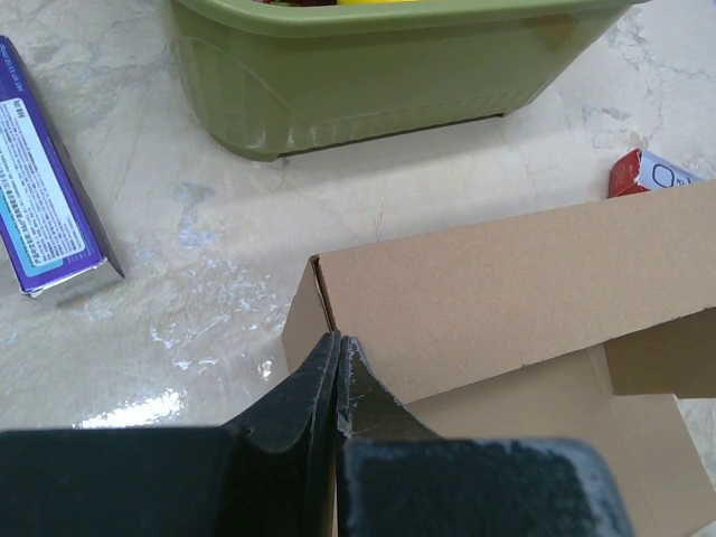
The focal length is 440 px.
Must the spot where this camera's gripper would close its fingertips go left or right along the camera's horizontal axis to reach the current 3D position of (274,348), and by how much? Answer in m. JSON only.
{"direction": "left", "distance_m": 0.058}

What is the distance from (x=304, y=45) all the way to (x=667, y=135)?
46.6 cm

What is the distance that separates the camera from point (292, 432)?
0.234 feet

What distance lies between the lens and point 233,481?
3.8 centimetres

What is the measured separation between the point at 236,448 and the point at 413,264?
0.135m

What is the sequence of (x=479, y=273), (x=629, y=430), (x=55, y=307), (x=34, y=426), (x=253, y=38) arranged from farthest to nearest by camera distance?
(x=629, y=430), (x=55, y=307), (x=34, y=426), (x=253, y=38), (x=479, y=273)

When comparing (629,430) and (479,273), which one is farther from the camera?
(629,430)

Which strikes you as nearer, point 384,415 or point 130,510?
point 130,510

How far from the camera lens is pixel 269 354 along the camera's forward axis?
0.318 meters

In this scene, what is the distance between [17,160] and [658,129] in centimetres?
61.1

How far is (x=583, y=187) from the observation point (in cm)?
44.2

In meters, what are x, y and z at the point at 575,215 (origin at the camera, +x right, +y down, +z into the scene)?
(0.096, -0.026, 0.197)

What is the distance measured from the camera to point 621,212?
20.4 centimetres

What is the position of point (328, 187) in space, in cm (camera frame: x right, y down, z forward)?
(-3.1, -7.2, 37.2)

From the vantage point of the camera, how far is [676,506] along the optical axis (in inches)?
14.06

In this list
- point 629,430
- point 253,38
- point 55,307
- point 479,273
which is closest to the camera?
point 479,273

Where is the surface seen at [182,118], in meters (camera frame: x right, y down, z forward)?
(-0.151, -0.128, 0.359)

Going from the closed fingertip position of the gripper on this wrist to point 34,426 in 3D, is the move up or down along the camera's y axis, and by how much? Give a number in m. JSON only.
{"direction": "down", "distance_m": 0.073}

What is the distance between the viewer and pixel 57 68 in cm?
34.6

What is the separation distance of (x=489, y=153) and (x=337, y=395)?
1.250 ft

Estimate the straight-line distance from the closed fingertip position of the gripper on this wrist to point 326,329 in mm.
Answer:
14

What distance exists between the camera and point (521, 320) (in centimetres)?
16.9

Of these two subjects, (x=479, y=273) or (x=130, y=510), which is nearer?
(x=130, y=510)

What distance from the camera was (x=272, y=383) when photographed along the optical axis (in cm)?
31.2

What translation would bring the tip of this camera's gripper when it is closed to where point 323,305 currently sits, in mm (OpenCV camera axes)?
(-7, -12, 11)

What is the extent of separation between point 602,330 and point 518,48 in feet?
0.746

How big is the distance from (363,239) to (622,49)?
0.432 metres
